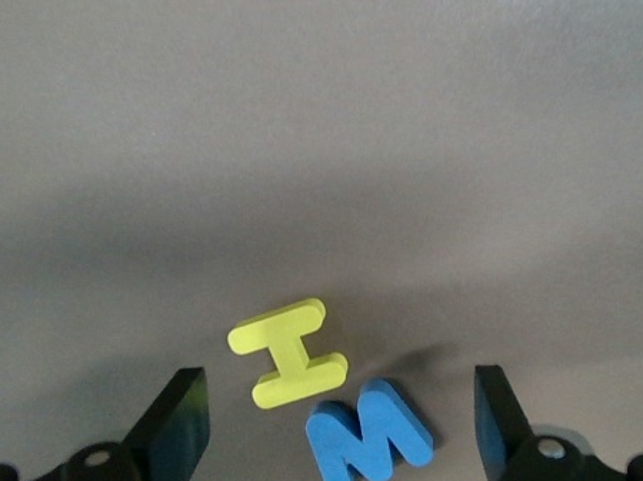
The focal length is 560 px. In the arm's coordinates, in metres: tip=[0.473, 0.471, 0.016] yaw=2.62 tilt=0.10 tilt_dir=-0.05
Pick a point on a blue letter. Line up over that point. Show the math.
Blue letter: pixel (343, 441)
Spot straight below the gripper: (348, 356)
Offset right in the image ~ -0.001 m
Offset up in the image ~ -0.028 m
Image right, in the arm's axes = (cos(yaw), sin(yaw)) = (cos(2.62), sin(2.62)) = (-0.867, 0.498)
Image up, in the arm's axes = (-sin(yaw), cos(yaw)) = (-0.498, -0.867)
Move = offset right * image right + offset up * image up = -0.001 * (-0.867, 0.498) + (-0.028) * (-0.498, -0.867) = (0.015, 0.024) m
New position = tip + move = (0.473, 0.471) + (0.015, 0.024) = (0.488, 0.495) m
Length of the move = sqrt(0.015**2 + 0.024**2) = 0.028 m
Already lined up (within 0.02 m)? 0.028 >= 0.02, so no
